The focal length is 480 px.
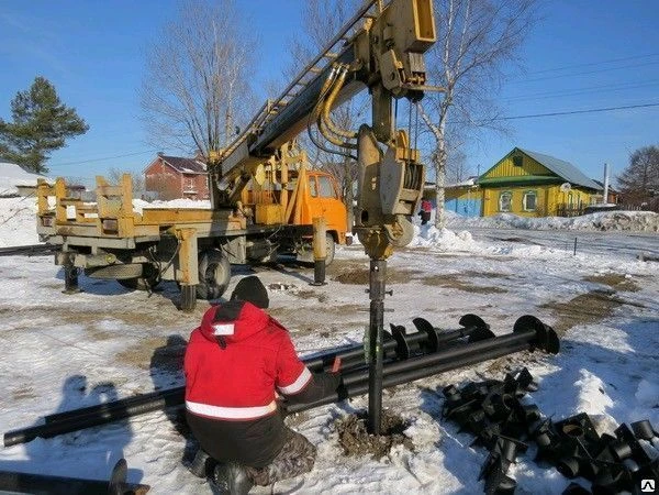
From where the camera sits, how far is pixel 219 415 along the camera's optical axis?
8.85 ft

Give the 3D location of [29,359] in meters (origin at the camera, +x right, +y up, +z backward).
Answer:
(-3.46, -1.28, -5.49)

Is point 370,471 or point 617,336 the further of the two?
point 617,336

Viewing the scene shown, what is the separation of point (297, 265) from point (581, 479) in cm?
1026

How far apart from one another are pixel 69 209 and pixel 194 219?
34.3 ft

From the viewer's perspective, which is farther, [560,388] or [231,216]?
[231,216]

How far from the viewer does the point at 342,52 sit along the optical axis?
4.13 metres

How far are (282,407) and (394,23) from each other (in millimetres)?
2853

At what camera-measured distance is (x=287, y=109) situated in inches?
215

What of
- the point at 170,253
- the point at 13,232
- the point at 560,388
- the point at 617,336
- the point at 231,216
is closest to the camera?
the point at 560,388

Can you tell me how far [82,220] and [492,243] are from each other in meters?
15.5

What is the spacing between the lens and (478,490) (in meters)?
2.99

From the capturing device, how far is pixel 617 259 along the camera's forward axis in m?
14.1

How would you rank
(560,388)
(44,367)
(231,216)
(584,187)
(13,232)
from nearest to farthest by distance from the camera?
(560,388), (44,367), (231,216), (13,232), (584,187)

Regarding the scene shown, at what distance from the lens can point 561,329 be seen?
660 centimetres

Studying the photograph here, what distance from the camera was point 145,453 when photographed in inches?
134

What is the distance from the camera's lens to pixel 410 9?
317 centimetres

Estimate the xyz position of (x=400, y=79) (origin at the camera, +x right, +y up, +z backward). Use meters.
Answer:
(0.49, 1.16, -3.30)

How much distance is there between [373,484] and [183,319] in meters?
4.90

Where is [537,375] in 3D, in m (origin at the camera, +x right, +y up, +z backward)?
(2.09, -1.29, -4.80)

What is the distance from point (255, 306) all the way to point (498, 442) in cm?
182

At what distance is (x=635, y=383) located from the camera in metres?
4.63

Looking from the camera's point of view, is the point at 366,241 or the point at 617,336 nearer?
the point at 366,241
